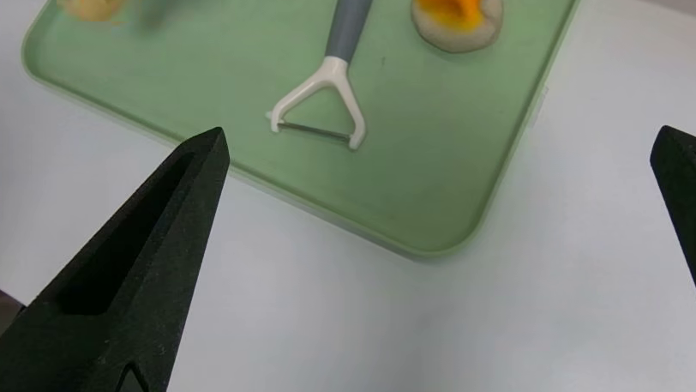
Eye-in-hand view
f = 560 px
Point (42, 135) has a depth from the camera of 17.1 inches.
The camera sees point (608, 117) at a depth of 13.4 inches.
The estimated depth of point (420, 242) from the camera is 13.7 inches.
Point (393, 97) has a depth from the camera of 14.8 inches.
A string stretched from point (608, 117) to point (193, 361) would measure 12.0 inches.
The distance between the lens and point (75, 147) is 16.7 inches.
